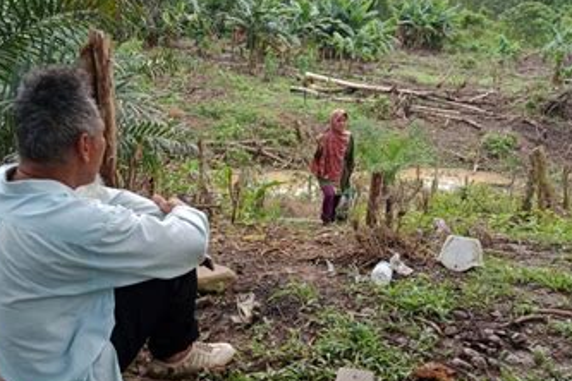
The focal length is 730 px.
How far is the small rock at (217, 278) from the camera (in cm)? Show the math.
Endpoints: (197, 277), (237, 277)
True span ≈ 20.2 cm
Span in pixels = 237 - 197 = 40 px
Depth = focal length · true span / span in pixels = 730 · 20.2 / 40 = 368.6 cm
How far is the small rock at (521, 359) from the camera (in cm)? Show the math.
Endpoints: (503, 358), (535, 362)
True span ≈ 14.1 cm
Span in pixels = √((535 - 503)² + (362 - 358)²) = 32 px
Depth = focal length · true span / span in pixels = 730 · 14.1 / 32 = 321.7 cm
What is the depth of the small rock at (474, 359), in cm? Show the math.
Endpoints: (463, 347), (486, 368)
True span ≈ 13.6 cm
Span in pixels = √((486 - 463)² + (368 - 347)²) = 31 px
Depth = focal length · true span / span in pixels = 730 · 13.6 / 31 = 320.3 cm
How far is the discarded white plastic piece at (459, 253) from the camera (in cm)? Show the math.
Endpoints: (436, 256), (483, 256)
True span ≈ 27.7 cm
Span in pixels = 483 - 436 = 47 px
Depth = focal length · true span / span in pixels = 730 · 27.7 / 47 = 430.2 cm
